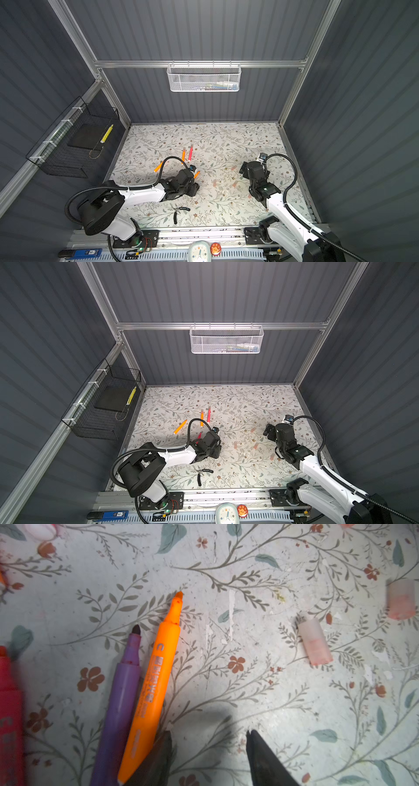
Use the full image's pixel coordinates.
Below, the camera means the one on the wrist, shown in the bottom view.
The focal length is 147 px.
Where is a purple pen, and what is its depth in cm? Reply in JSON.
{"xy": [122, 696], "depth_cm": 9.1}
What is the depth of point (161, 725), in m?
0.10
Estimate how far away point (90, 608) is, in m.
0.10
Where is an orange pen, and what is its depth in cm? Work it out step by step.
Pixel: (159, 671)
Opposite edges: (143, 684), (166, 691)
Apparent size = √((166 - 143)² + (691 - 684)²) = 24 px
Real size ≈ 1.5 cm
Distance from the camera = focal length · real size / apparent size = 147 · 1.5 / 24 = 9.2 cm
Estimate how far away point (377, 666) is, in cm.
14.2
